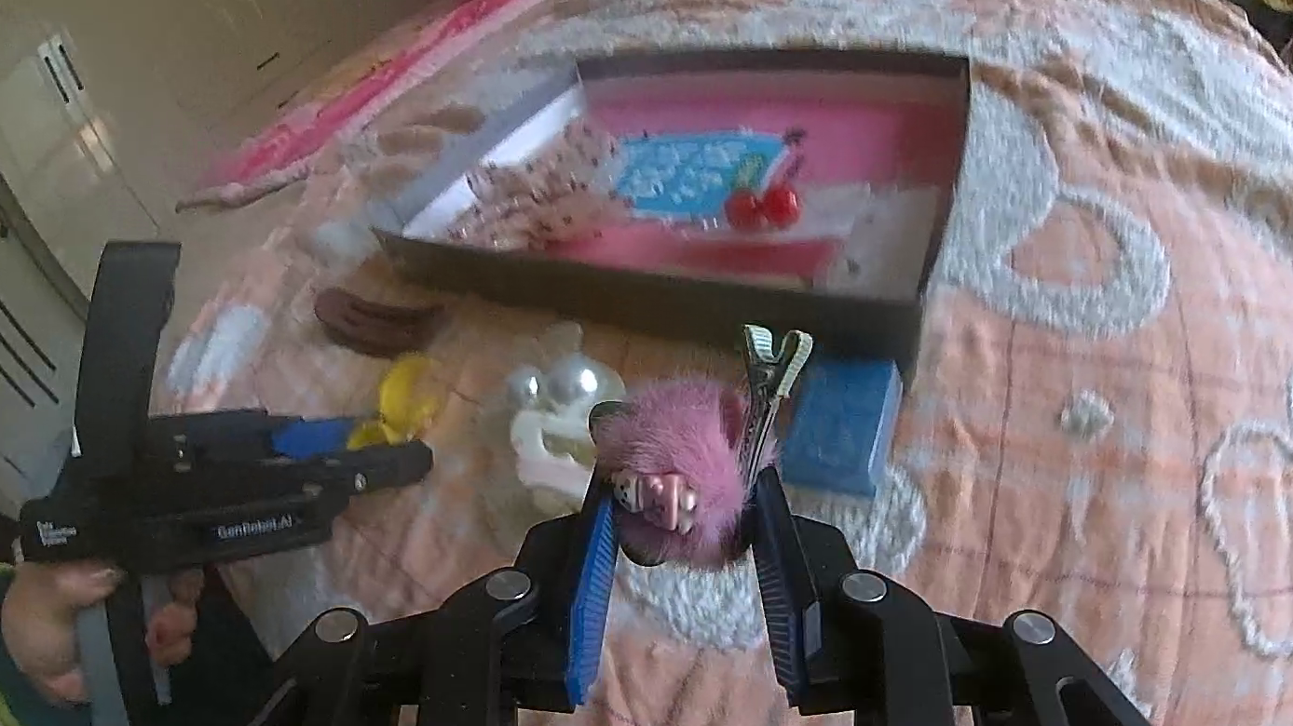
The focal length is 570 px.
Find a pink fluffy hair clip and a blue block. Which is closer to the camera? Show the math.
Pink fluffy hair clip: at (681, 449), depth ~ 9.9 cm
Blue block: at (837, 449), depth ~ 16.3 cm
Depths: 9.9 < 16.3
Closer to the camera: pink fluffy hair clip
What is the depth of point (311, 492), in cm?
15.2
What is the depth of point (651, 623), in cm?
16.3
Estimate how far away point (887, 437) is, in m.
0.169
